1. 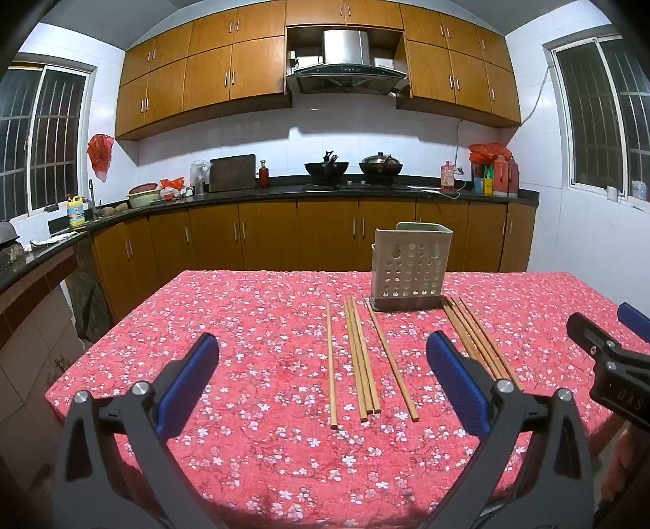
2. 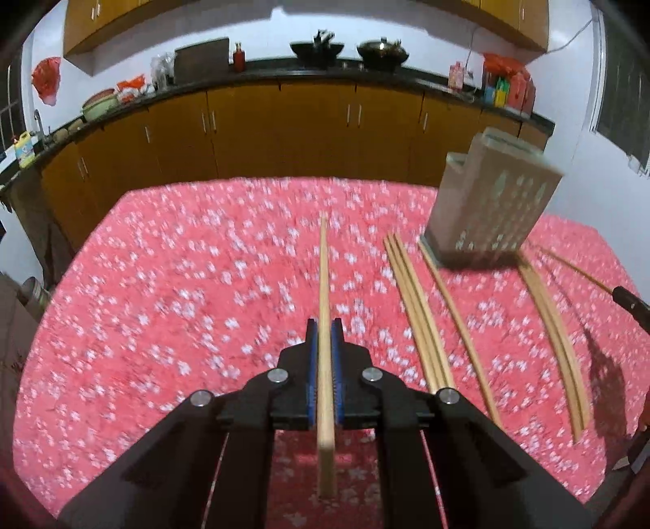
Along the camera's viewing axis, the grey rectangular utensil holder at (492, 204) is 18 centimetres out.
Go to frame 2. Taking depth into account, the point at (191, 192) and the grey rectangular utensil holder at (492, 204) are 38 centimetres apart.
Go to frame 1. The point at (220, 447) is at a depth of 17 centimetres.
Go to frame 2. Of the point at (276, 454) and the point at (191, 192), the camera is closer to the point at (276, 454).
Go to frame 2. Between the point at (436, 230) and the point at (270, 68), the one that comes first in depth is the point at (436, 230).
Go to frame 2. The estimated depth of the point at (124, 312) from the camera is 18 centimetres.
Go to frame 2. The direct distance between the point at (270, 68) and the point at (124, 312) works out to 158 centimetres.
